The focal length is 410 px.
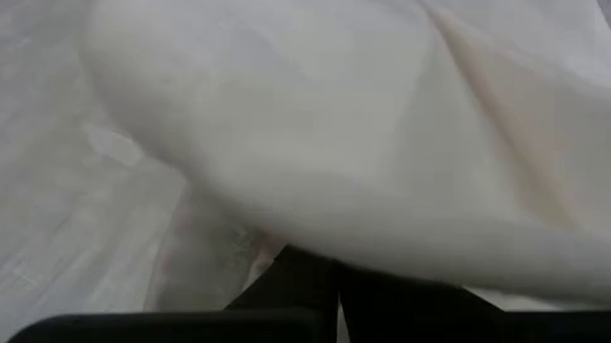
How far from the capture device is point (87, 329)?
35 mm

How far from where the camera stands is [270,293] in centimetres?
6.4

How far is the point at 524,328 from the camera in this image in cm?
3.6

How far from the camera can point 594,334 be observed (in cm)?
3.6

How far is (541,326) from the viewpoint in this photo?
3.6cm

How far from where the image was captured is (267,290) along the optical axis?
2.55 inches

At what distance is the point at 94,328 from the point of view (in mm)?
35
